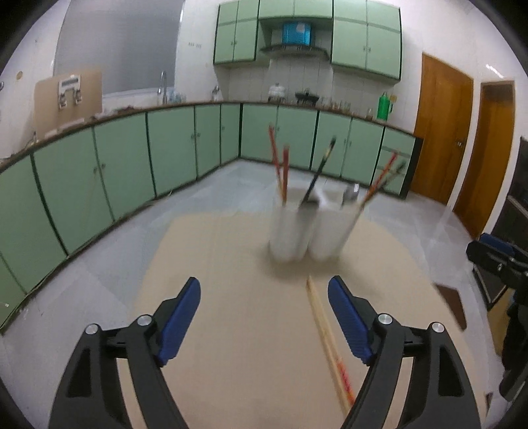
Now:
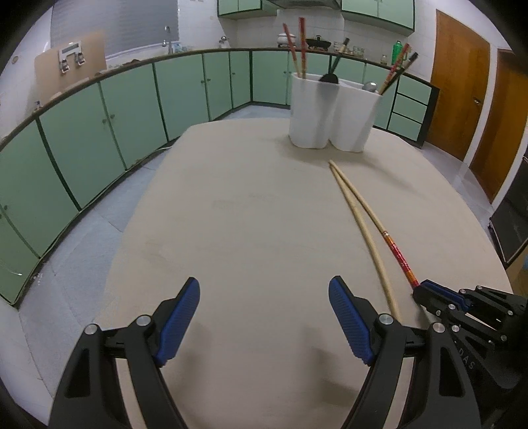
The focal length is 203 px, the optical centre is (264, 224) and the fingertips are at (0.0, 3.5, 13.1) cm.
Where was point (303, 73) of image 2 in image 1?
[284, 199]
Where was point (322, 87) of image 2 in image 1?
[301, 215]
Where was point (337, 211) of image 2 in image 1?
[306, 339]
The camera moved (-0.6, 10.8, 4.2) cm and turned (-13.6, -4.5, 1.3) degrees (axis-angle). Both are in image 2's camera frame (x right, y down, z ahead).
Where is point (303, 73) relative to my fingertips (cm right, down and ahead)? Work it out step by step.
In image 1: (284, 199)
Lens distortion: too large to triangulate
Estimated depth ≈ 21.8 cm
Right of the camera ≈ 5.5 cm
Down from the camera ≈ -20.8 cm
From the fingertips = (right, down, depth) - fingertips = (5.5, -20.8, 21.8) - (0.0, 3.5, 13.1) = (5.5, -24.3, 8.7) cm
If I closed now, would that point be between the fingertips? no
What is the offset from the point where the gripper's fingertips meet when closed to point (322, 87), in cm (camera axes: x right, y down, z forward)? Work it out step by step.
In image 1: (301, 215)
Lens distortion: too large to triangulate
Estimated depth ≈ 23.0 cm
Right of the camera ≈ 8.3 cm
Down from the camera ≈ -19.2 cm
From the fingertips = (right, down, depth) - fingertips = (8.3, -19.2, 23.0) - (0.0, 3.5, 13.1) = (8.3, -22.7, 9.9) cm
If I closed now, would that point be between the fingertips? no
